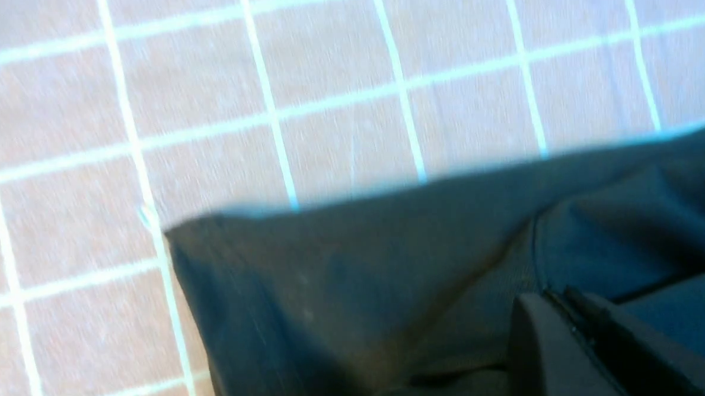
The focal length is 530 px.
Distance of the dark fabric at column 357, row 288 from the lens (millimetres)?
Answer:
175
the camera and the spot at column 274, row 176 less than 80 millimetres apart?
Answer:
Nope
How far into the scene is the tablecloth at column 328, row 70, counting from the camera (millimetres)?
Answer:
190
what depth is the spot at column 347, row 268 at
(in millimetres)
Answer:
176
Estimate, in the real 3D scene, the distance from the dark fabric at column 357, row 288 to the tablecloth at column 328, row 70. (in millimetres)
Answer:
77
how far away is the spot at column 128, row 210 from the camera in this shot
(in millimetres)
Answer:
179
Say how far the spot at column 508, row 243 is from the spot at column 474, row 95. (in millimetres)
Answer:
55
